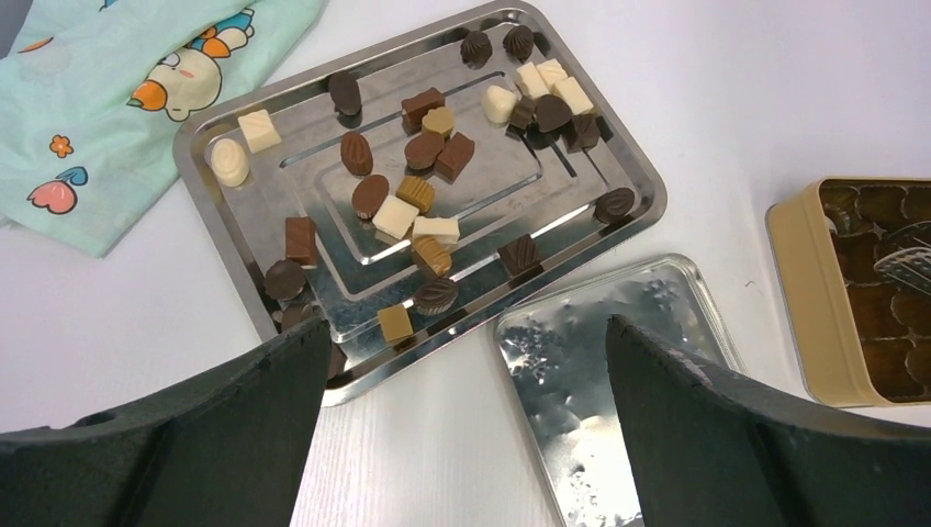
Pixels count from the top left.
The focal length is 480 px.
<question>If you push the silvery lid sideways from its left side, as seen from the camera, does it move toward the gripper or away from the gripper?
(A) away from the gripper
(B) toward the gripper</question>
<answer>A</answer>
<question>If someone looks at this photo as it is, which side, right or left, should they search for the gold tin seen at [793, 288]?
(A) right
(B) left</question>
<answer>A</answer>
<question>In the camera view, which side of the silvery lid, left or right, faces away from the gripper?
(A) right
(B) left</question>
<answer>A</answer>
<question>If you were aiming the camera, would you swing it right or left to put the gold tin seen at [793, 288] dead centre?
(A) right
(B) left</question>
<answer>A</answer>
